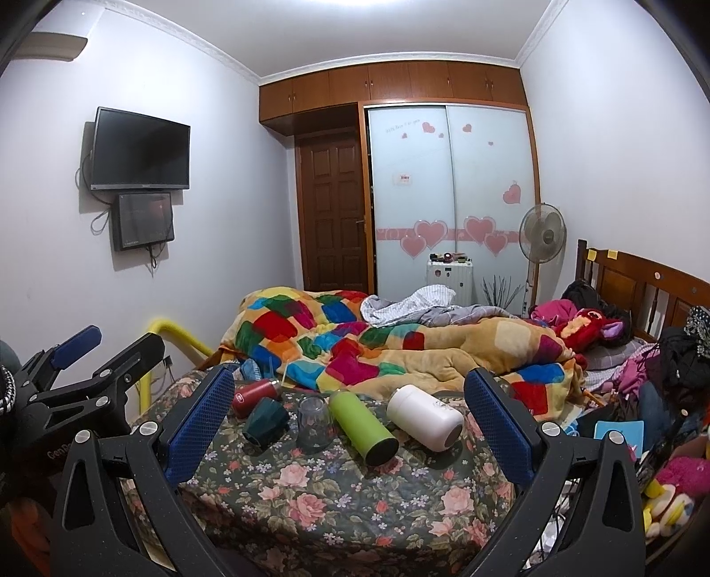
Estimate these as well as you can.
Is the point at <353, 335> nearer to the point the photo was taken from than the point at <180, 195>? Answer: Yep
Where along the depth axis is the point at <555, 248>, counting from the camera? Answer: That's 1.49 meters.
In three-dimensional space, how far apart are the point at <353, 335> and the point at <432, 353>? Answer: About 0.32 meters apart.
Where along the depth axis is the point at <262, 279>, counting from the camera? Answer: Depth: 2.52 meters.
Which is at less depth: the point at <432, 353> or the point at <423, 512>? Answer: The point at <423, 512>, I think.
Work out how far the point at <174, 115> is from the camera's viewpoint. Answer: The camera is 1.22 meters from the point at <174, 115>.
Between the point at <262, 279> and the point at <423, 512>, how far is it? Answer: Estimated: 2.45 meters.
